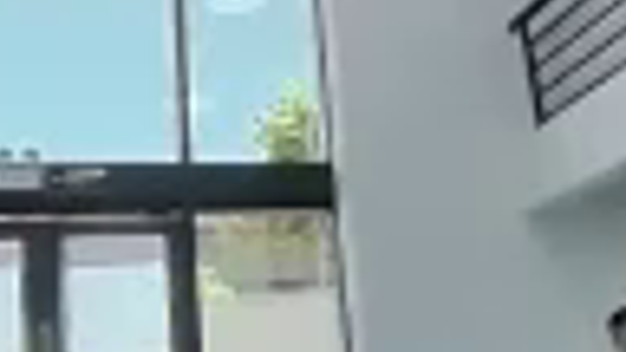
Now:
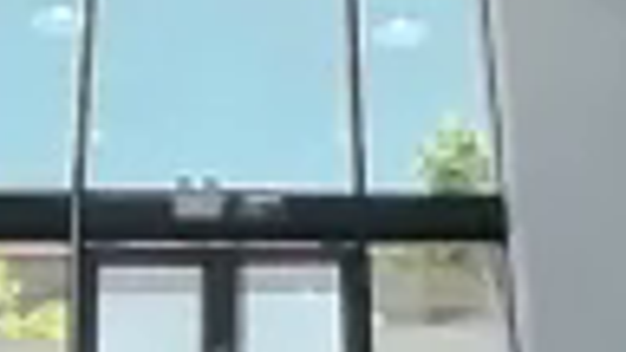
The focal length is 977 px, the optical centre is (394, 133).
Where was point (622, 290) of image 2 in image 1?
[452, 256]
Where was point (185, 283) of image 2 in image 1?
[7, 257]
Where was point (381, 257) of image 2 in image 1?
[210, 227]
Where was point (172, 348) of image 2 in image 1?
out of view
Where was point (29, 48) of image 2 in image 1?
out of view
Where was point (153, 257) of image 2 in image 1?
out of view
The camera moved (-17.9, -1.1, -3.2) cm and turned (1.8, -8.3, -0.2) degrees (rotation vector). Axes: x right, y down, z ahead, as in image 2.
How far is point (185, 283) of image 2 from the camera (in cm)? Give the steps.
In image 1: (7, 257)
Lens distortion: too large to triangulate
Depth by eye ≈ 521.7 cm
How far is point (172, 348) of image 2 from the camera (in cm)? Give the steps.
In image 1: out of view, so can't triangulate
Depth by eye ≈ 509.4 cm
